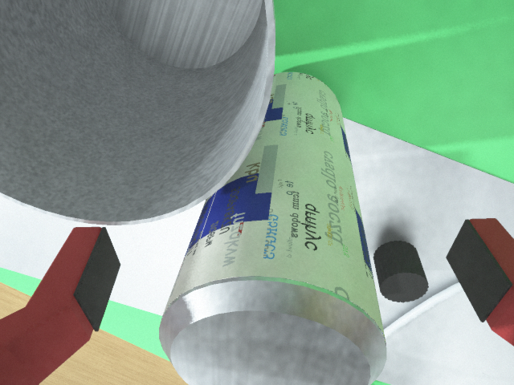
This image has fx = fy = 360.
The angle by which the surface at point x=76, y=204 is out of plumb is 4°.
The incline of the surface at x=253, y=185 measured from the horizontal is 90°.
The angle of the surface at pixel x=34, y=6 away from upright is 7°.
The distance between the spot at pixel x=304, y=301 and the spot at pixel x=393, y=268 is 16.5 centimeters.
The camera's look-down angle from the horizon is 53°.
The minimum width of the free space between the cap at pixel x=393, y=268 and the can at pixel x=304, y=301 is 8.0 centimeters.
